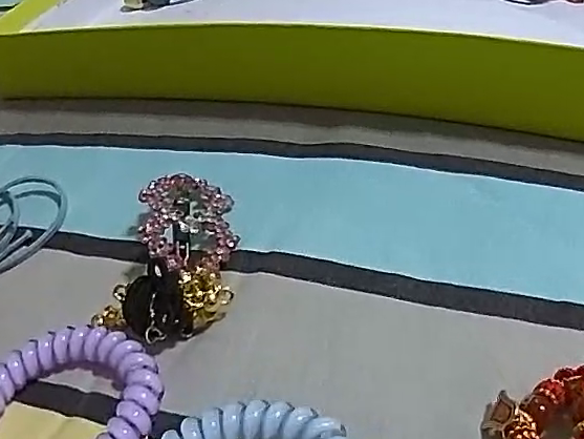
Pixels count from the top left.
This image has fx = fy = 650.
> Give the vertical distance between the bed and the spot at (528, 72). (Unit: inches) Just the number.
0.9
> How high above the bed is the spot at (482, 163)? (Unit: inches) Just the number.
0.0
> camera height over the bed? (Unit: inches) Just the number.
4.7
